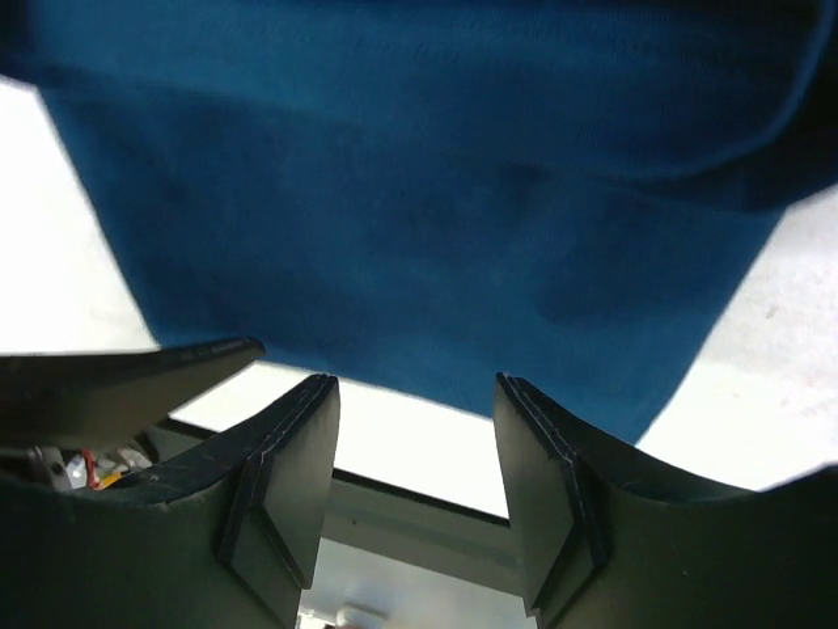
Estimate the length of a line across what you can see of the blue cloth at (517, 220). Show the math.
Actual span ~ 22.9 cm
Edge pixels: (100, 220), (777, 220)
Apparent span = 777 - 100 = 677 px
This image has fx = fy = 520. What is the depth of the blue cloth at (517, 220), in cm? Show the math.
Depth = focal length * actual span / apparent span = 520 * 22.9 / 677 = 17.6 cm
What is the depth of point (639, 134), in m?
0.117
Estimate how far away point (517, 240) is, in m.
0.163
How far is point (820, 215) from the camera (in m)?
0.142
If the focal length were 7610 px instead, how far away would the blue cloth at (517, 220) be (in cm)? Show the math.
Depth = focal length * actual span / apparent span = 7610 * 22.9 / 677 = 257.4 cm
